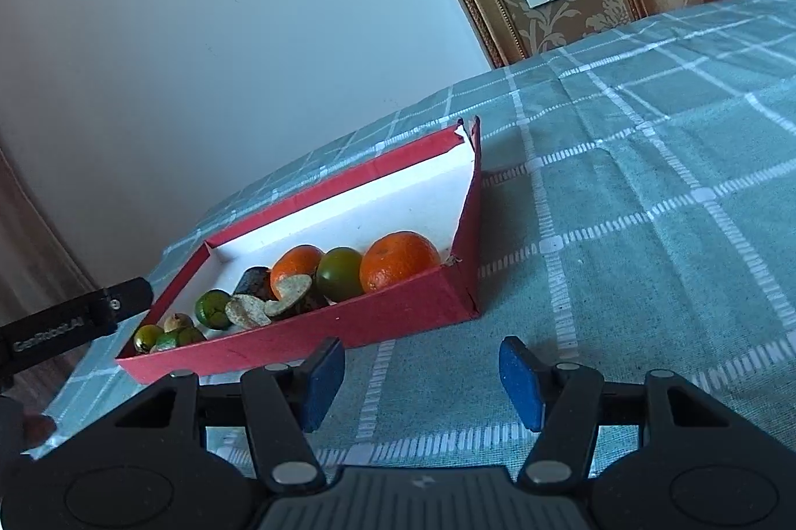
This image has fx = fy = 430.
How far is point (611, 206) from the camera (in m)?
0.225
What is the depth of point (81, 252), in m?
0.965
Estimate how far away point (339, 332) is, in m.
0.219
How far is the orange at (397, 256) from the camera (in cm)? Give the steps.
True span ≈ 4.1 cm
Endpoints: (360, 273), (430, 242)
Span in pixels = √((430 − 360)² + (273 − 242)²) = 77 px
Distance = focal length × true span ÷ span in pixels = 430 × 4.1 ÷ 77 = 22.9 cm
